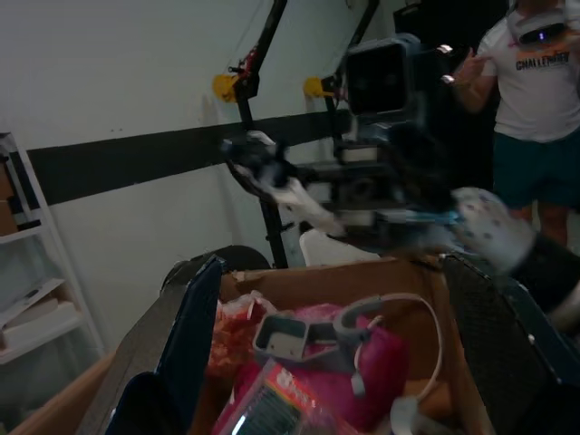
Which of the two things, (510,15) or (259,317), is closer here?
(259,317)

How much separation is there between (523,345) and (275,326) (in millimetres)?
297

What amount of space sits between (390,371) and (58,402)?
27.1 centimetres

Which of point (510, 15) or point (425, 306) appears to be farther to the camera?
point (510, 15)

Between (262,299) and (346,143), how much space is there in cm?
23.8

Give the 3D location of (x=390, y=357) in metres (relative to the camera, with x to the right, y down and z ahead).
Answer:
(0.084, 0.123, 0.316)

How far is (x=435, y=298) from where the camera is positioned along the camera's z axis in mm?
422

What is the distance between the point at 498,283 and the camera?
3.18 inches

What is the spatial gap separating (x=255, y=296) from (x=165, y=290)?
0.329 meters

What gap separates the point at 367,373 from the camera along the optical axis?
0.299 m

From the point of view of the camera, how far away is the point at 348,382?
0.965 ft

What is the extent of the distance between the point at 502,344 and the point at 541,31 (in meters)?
1.528

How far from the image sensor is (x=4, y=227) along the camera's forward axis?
1152 mm

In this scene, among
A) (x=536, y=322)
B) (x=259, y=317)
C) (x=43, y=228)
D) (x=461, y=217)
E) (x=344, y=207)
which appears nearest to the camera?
(x=536, y=322)

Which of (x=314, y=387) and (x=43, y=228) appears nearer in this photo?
(x=314, y=387)

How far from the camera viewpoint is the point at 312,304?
1.597 feet

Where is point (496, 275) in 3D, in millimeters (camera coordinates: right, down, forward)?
(46, 13, 82)

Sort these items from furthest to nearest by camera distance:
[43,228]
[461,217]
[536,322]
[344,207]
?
[43,228], [461,217], [344,207], [536,322]

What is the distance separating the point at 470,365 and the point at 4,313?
1.510 meters

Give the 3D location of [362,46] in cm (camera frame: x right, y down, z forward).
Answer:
(4.1, -10.0, 21.7)

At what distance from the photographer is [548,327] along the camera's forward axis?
0.068 metres

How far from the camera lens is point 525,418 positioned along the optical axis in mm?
72

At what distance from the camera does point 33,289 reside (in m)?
1.295
